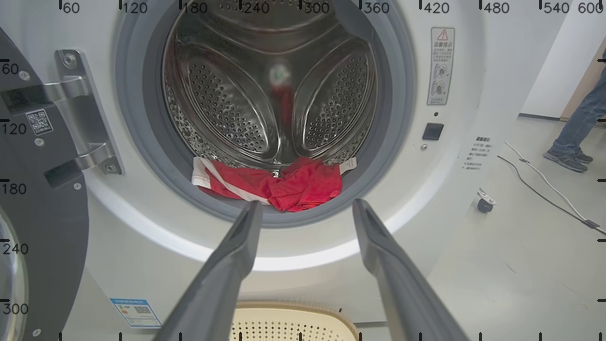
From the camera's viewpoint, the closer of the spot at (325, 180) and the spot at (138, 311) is the spot at (325, 180).
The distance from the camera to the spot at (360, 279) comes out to 0.435 m.
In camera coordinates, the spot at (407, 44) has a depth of 0.231 m.
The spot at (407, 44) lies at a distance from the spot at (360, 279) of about 0.384 m.
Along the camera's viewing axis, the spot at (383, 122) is 0.285 m out.
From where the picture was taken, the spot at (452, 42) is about 0.231 m away.
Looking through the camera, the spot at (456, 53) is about 0.238 m away.
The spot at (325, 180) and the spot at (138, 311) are 0.435 m apart.
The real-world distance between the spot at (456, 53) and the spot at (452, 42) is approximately 0.013 m.
